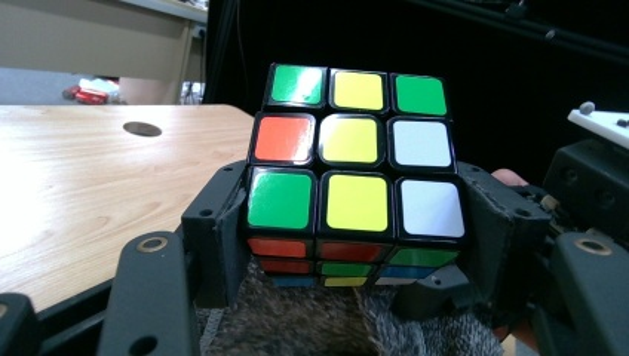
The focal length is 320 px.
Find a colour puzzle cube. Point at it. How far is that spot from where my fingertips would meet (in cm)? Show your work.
Where the fingertips would meet: pixel (342, 183), depth ≈ 11.2 cm
Colour puzzle cube: pixel (355, 220), depth ≈ 8.5 cm
Forward = object depth - fingertip depth = 8.5 - 11.2 = -2.7 cm
Right of the fingertips ≈ 0.1 cm
Down from the fingertips ≈ 0.9 cm
Total distance = √(forward² + right² + down²) = √((-2.7)² + 0.1² + 0.9²) = 2.8 cm
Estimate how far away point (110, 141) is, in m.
0.395
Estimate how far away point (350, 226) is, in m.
0.084
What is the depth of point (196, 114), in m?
0.570
